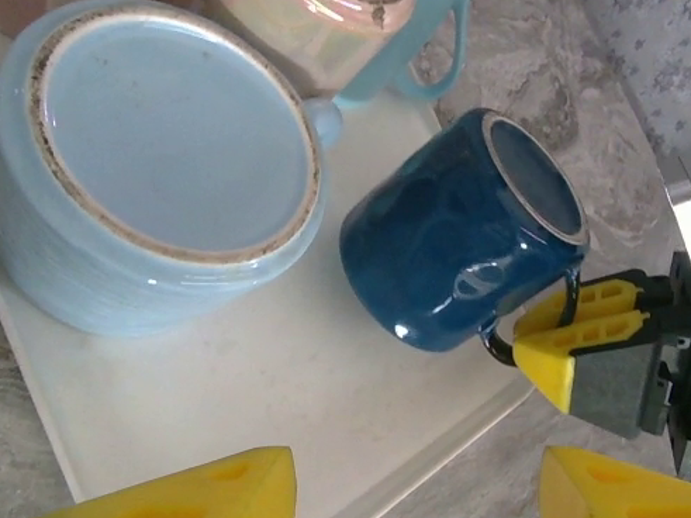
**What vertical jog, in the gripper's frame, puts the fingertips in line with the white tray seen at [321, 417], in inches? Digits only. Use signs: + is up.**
-4.2

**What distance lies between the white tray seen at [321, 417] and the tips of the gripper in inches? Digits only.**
7.1

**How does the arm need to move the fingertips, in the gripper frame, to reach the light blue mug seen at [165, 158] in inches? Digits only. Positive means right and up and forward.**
(-3.0, +1.2, +3.7)

